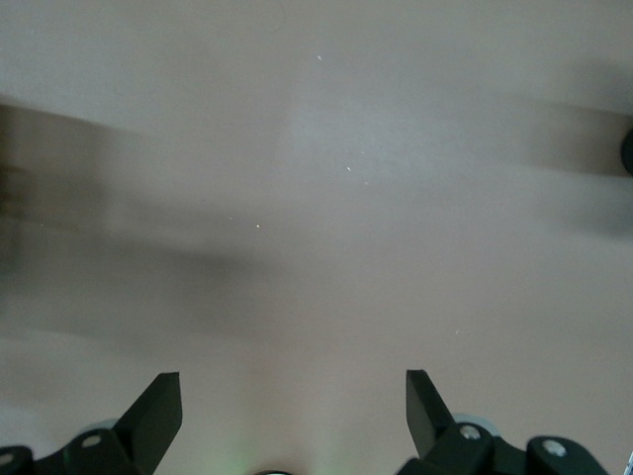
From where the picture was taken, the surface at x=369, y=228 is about 63.3 cm away.
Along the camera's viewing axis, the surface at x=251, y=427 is 69.5 cm out.
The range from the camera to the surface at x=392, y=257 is 64.5 cm.
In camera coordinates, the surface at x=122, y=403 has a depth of 67.6 cm.
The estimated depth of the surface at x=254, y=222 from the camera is 62.4 cm.
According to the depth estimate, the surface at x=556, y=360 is 69.3 cm from the camera.
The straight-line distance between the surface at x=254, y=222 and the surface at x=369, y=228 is 18.8 cm.
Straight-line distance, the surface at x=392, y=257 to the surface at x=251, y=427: 40.1 cm.
